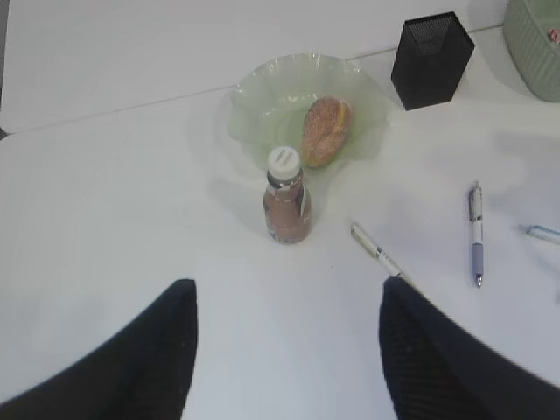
TCP to the bottle along tool axis = 13 inches
